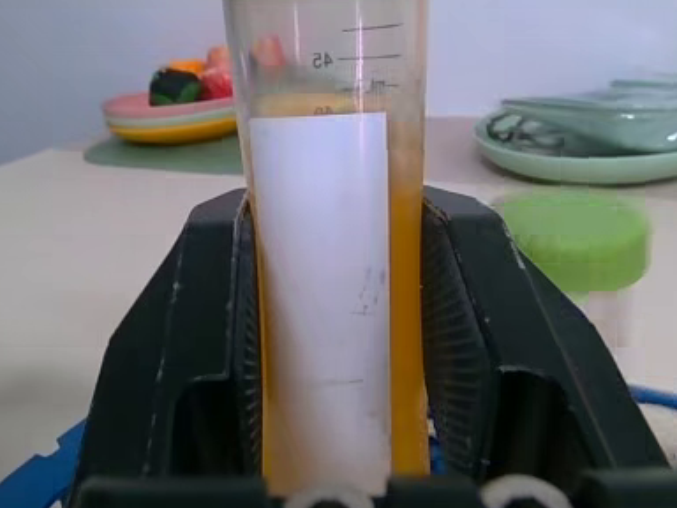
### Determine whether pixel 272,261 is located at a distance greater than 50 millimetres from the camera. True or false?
True

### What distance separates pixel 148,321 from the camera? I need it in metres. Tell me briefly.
The distance between the lens and pixel 148,321 is 0.071 metres.

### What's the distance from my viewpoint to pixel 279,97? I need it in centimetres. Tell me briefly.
The estimated depth of pixel 279,97 from the camera is 7.9 centimetres.

